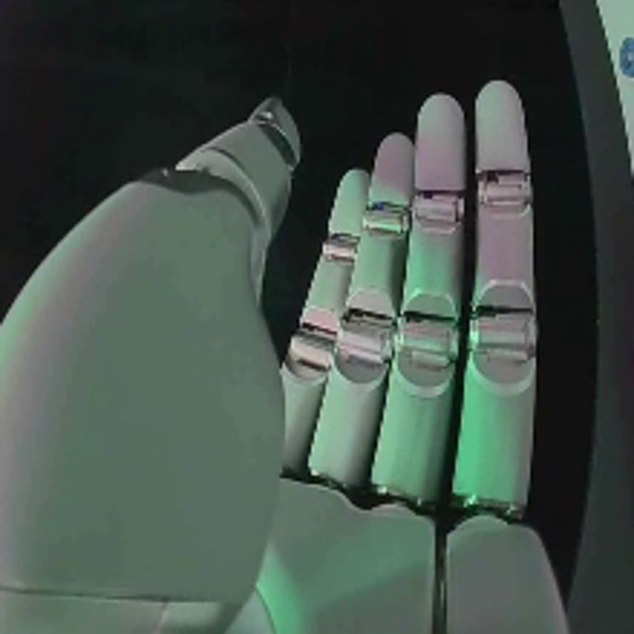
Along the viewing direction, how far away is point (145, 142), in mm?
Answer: 677mm
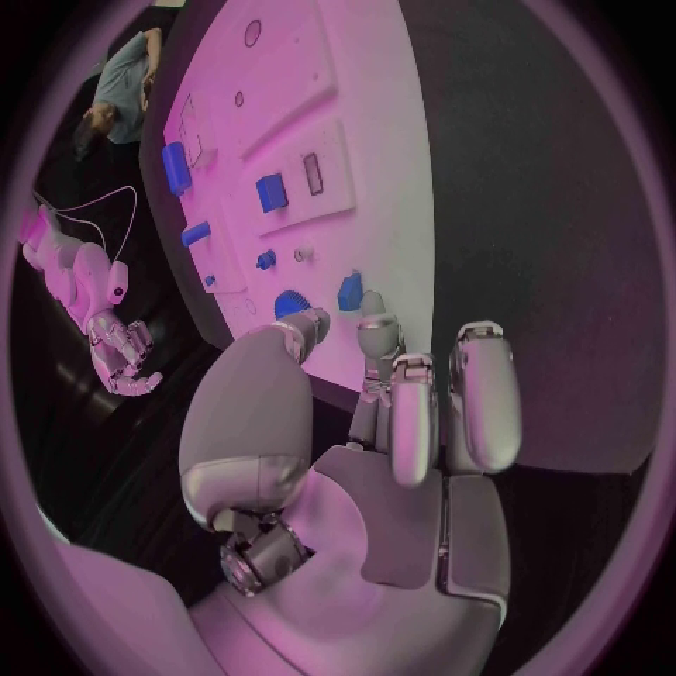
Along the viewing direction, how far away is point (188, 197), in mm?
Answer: 214mm
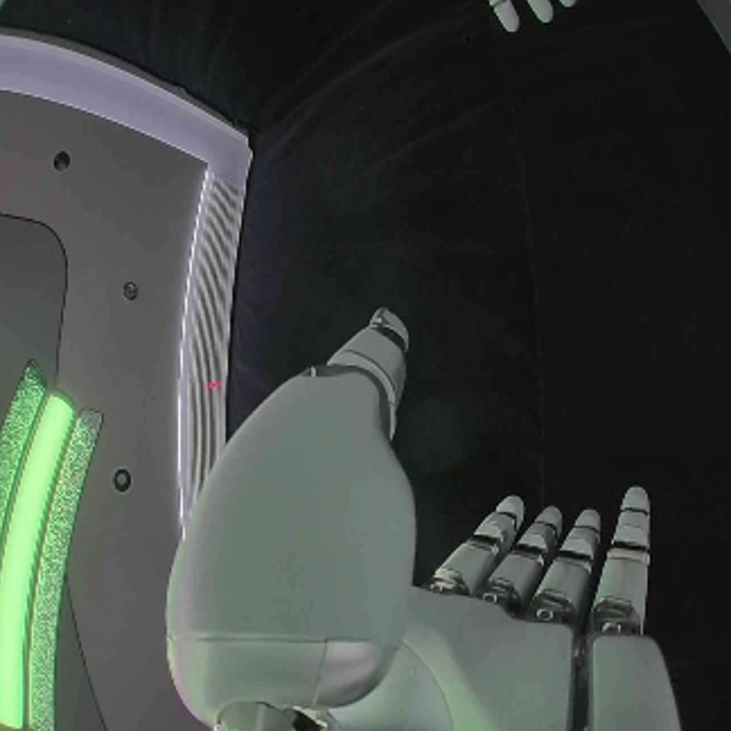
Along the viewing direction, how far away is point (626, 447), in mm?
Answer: 381mm
